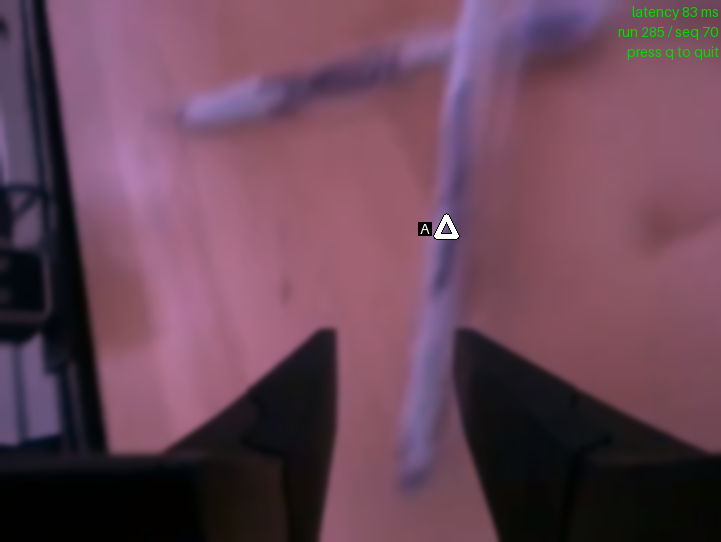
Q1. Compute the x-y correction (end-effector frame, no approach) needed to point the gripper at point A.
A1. Roughly 1.7 cm right and 1.5 cm up.

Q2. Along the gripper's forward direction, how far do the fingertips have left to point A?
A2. Around 4.9 cm to go.

